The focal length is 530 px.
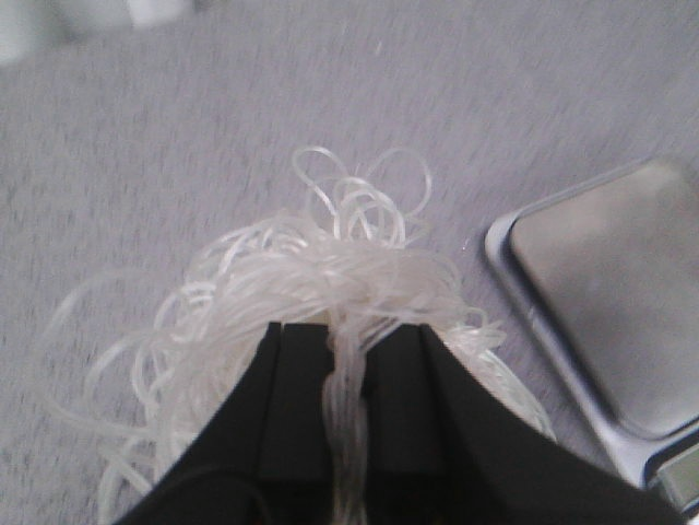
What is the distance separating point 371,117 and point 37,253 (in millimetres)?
256

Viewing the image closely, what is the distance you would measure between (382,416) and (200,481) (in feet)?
0.102

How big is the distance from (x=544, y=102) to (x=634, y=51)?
106 mm

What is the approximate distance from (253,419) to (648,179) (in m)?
0.346

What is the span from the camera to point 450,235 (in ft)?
1.212

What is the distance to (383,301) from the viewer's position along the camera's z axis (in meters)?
0.125

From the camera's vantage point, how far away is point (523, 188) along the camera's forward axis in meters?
0.390

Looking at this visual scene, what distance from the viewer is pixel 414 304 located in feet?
0.397

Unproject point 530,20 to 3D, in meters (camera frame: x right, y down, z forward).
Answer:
(0.160, -0.194, 0.481)

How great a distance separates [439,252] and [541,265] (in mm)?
69

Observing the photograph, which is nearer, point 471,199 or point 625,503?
point 625,503

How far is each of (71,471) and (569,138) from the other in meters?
0.399

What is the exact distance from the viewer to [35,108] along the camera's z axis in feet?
1.375

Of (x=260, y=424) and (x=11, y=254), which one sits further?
(x=11, y=254)

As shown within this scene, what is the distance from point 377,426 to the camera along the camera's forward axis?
87 millimetres

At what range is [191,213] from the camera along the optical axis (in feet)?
1.232

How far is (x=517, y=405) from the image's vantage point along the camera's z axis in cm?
24.1

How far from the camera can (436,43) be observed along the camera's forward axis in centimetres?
46.5

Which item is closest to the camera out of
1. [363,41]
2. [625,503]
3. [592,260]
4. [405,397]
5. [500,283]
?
[625,503]

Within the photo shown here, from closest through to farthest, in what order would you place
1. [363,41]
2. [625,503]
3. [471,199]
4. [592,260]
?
[625,503]
[592,260]
[471,199]
[363,41]

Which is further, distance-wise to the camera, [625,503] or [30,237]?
[30,237]

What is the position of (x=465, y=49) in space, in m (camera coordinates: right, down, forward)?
(0.099, -0.161, 0.462)

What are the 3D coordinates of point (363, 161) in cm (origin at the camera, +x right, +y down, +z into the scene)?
(1.0, -5.8, 40.2)
